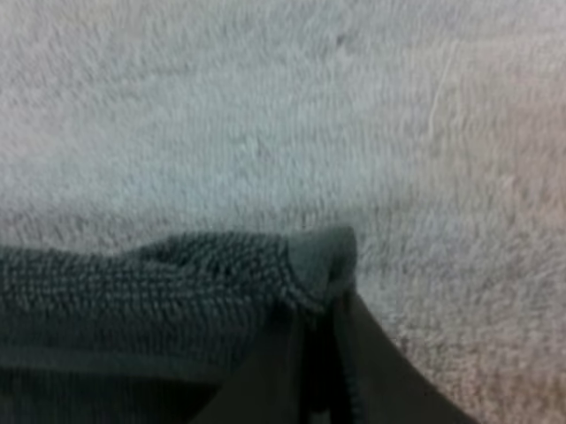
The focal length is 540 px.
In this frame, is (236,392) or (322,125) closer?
(236,392)

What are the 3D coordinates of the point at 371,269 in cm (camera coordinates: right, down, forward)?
(2.4, 1.5, 16.0)

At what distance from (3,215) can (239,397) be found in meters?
0.15

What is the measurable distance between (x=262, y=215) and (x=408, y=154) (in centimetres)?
5.0

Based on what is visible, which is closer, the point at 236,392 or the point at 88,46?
the point at 236,392

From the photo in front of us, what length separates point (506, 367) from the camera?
5.70 inches

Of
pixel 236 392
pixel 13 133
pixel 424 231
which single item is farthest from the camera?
pixel 13 133

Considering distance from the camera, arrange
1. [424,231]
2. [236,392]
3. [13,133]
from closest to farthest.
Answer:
[236,392]
[424,231]
[13,133]

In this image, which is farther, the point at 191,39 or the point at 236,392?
the point at 191,39

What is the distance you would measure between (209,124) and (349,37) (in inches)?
2.21

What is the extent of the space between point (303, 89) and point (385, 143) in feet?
0.11

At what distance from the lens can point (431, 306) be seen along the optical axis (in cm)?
15.3

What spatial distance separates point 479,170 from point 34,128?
0.16 meters

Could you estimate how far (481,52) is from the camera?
172mm

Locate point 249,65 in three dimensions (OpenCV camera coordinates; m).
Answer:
(-0.014, -0.054, 0.189)

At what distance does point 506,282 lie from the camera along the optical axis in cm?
15.1

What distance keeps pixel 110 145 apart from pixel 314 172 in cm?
7.5

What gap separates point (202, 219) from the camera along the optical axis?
0.18 m

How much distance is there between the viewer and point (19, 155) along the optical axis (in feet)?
0.65

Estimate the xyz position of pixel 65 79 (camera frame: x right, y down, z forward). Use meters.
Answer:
(-0.084, -0.053, 0.204)

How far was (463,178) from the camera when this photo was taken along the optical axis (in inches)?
6.36

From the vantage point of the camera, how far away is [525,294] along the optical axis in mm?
149

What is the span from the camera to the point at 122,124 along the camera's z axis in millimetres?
193
